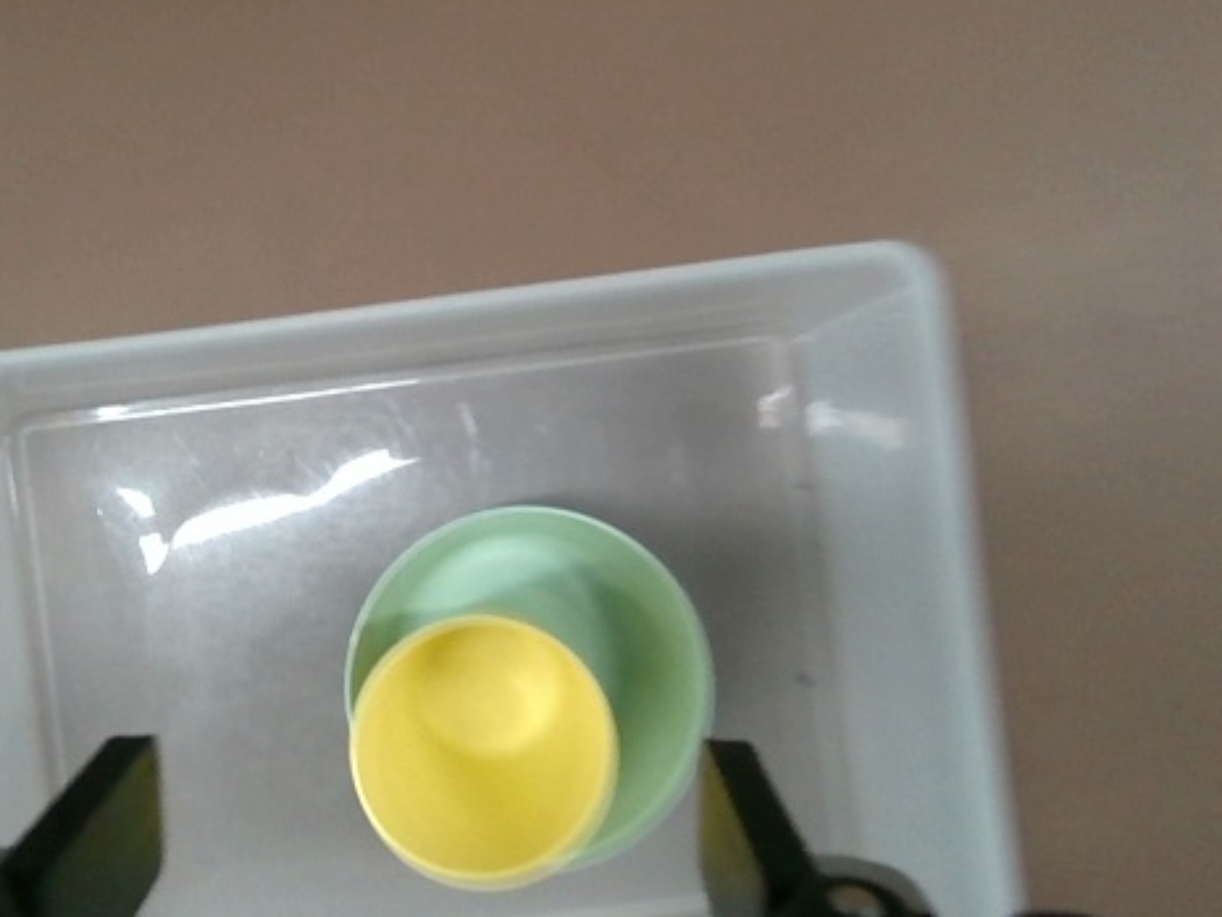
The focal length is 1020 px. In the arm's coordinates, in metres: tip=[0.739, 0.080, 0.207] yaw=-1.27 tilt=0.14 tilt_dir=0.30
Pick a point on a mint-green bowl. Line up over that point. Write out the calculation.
Mint-green bowl: pixel (547, 566)
Spot straight below the gripper: (465, 642)
Error right in the picture: about 0.030 m
Error up in the picture: about 0.021 m
Picture right, in the arm's axes = (cos(yaw), sin(yaw)) = (cos(-1.27), sin(-1.27)) = (0.296, -0.955)
Picture up, in the arm's axes = (-sin(yaw), cos(yaw)) = (0.955, 0.296)
Move = error right * picture right + error up * picture up = 0.030 * (0.296, -0.955) + 0.021 * (0.955, 0.296) = (0.029, -0.022) m
Target = tip + move = (0.739, 0.080) + (0.029, -0.022) = (0.768, 0.058) m
Distance to move = sqrt(0.029^2 + (-0.022)^2) = 0.036 m
Lined up already (within 0.02 m)? 0.036 >= 0.02, so no
